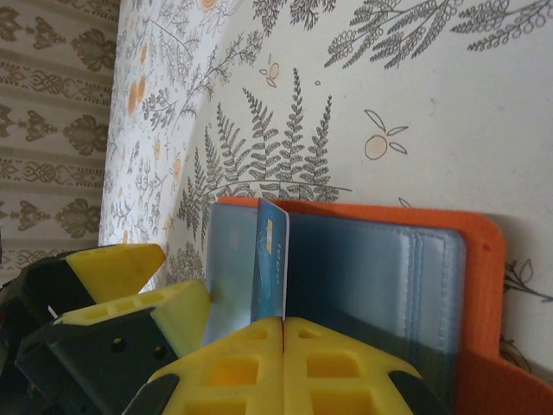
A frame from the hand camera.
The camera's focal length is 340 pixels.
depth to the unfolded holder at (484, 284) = 7.3 centimetres.
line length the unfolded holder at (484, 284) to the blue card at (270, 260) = 6.4 centimetres.
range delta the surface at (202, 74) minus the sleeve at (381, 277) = 13.4 centimetres.
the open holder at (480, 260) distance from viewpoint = 7.4 centimetres.
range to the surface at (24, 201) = 52.4 centimetres.
